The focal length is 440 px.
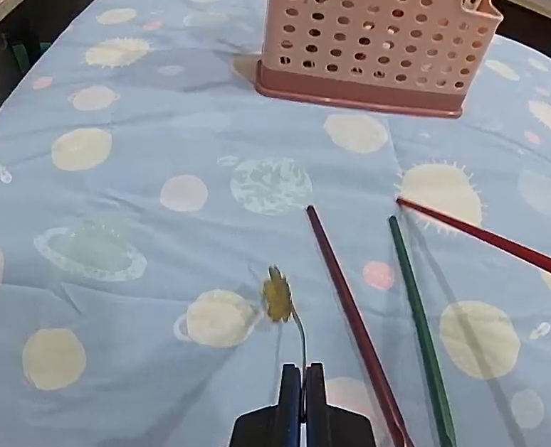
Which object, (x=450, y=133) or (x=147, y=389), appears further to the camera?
(x=450, y=133)

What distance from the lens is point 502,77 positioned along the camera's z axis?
447 millimetres

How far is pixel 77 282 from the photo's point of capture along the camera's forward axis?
22.3cm

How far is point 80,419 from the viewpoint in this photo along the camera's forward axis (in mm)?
177

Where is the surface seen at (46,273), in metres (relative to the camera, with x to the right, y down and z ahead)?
(-0.130, 0.026, 0.224)

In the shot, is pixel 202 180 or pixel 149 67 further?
pixel 149 67

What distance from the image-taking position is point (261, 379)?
201 mm

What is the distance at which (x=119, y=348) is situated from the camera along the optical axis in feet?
0.665

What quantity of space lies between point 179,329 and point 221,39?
307 mm

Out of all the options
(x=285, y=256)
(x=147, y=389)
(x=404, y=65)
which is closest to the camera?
(x=147, y=389)

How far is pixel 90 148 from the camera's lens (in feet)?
0.947

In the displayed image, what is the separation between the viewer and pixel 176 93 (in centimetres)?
34.0

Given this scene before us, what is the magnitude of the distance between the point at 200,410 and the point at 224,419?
0.012 m

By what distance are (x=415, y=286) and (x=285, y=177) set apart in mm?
110

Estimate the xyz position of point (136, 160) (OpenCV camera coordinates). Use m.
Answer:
(-0.094, -0.044, 0.286)

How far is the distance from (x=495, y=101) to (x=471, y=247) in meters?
0.218

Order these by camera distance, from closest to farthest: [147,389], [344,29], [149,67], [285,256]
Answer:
[147,389] < [285,256] < [344,29] < [149,67]

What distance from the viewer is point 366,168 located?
0.999ft

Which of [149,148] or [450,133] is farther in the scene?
[450,133]

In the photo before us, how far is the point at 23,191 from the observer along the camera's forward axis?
25.9 centimetres

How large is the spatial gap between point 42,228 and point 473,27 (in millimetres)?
340

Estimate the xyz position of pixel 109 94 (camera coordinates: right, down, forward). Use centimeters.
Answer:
(-13.7, -10.7, 33.2)

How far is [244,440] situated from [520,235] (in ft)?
0.891
